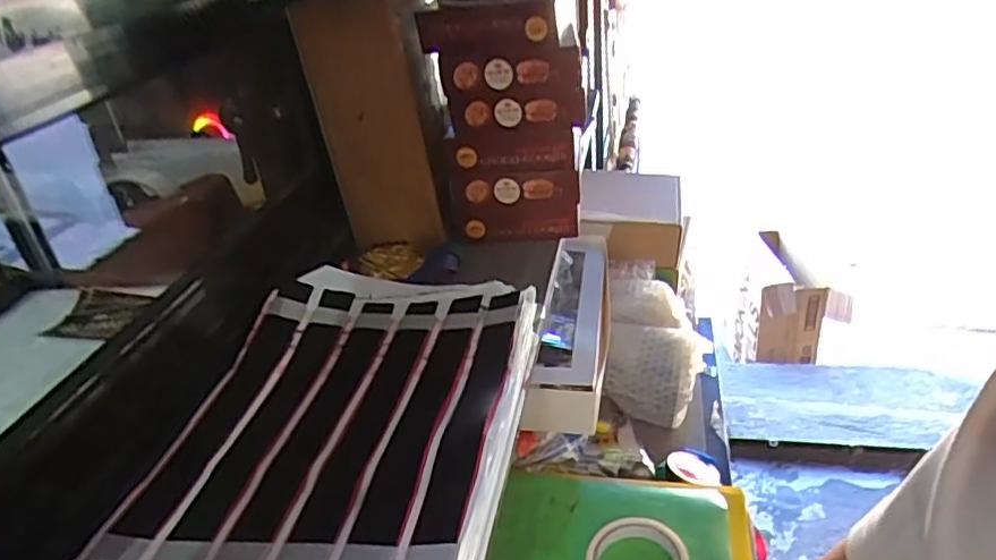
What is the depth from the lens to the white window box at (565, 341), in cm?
82.6
